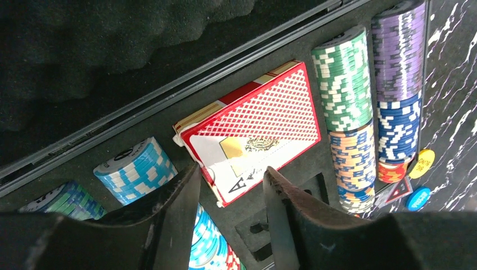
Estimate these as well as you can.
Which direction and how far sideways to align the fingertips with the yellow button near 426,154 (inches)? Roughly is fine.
The side offset from the fingertips to the yellow button near 426,154 works out to 12 in to the right.
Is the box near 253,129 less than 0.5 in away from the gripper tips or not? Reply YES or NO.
NO
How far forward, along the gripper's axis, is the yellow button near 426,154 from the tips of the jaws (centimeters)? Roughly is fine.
The axial distance from the jaws to the yellow button near 426,154 is 13 cm.
